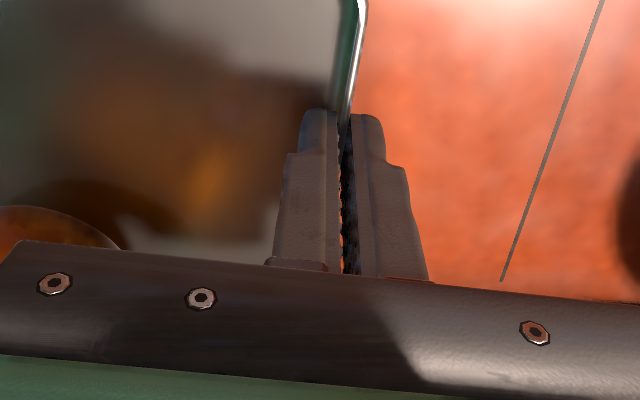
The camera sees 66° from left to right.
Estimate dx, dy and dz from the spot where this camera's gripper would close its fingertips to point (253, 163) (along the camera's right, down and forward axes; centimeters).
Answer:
(-3.0, 0.7, 1.2)

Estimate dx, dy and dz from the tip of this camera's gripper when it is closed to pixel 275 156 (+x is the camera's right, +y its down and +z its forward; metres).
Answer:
(-0.022, 0.005, 0.010)

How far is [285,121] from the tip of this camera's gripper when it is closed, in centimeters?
1.9

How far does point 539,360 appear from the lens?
2.81 inches

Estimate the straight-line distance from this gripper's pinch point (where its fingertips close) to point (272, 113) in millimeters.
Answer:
23

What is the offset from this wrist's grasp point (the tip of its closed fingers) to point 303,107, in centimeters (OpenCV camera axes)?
(-1.2, -1.0, -0.1)

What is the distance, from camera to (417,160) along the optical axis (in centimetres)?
35.5

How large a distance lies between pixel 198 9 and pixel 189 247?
93mm

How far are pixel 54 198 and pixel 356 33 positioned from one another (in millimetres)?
128

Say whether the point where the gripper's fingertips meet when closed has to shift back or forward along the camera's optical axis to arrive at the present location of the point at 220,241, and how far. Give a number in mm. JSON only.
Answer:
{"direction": "forward", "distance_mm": 33}

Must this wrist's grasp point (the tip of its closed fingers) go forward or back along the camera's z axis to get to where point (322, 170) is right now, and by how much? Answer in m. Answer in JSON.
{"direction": "back", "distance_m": 0.037}

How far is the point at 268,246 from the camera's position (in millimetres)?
197

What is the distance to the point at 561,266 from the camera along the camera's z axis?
1.346ft

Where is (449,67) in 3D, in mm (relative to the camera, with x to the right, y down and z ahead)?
(82, -84, 314)

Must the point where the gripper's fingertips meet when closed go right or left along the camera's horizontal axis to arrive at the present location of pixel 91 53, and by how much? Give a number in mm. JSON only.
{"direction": "left", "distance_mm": 77}

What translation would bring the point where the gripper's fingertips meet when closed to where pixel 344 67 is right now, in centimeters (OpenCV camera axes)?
(0.1, -2.0, -1.3)

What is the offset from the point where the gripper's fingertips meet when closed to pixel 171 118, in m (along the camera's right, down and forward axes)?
(-0.056, -0.007, 0.002)

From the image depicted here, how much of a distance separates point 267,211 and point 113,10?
0.08 metres

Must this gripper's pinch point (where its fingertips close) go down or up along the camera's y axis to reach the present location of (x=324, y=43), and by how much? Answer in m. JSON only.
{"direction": "up", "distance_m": 0.027}

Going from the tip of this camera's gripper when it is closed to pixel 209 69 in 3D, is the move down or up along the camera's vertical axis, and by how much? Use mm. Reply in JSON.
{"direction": "up", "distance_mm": 21}
